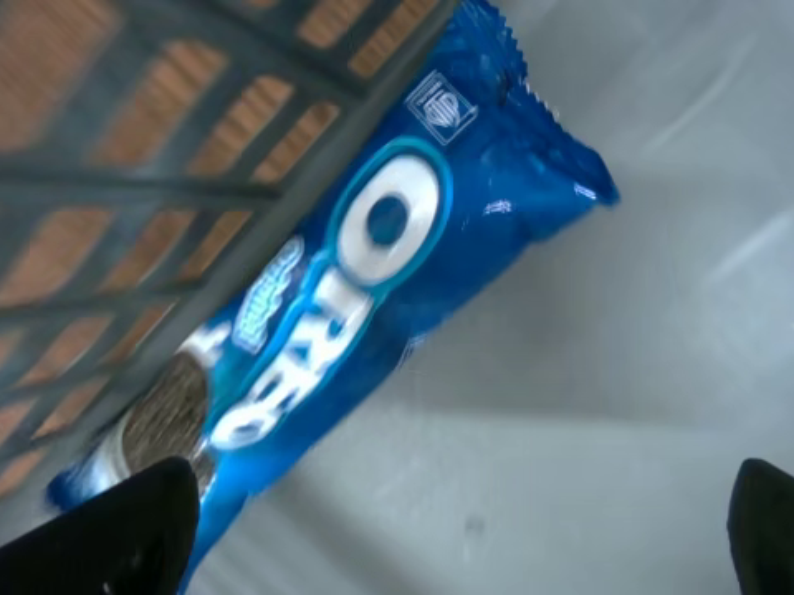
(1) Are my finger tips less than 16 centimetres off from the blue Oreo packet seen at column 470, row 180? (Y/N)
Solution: Y.
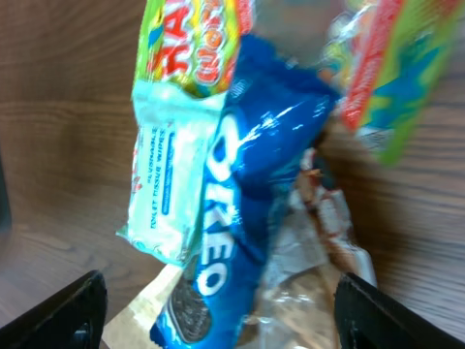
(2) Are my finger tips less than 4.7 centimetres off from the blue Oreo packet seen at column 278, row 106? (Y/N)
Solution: N.
